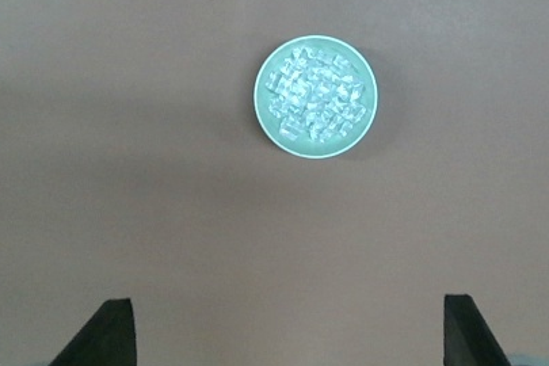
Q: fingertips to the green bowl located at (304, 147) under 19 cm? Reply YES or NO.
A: NO.
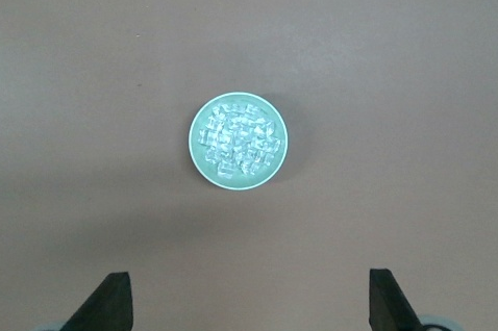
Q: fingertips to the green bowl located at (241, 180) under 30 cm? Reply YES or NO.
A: NO.
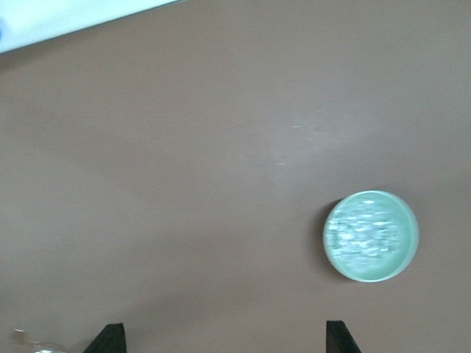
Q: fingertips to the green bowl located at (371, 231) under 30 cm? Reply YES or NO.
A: NO.
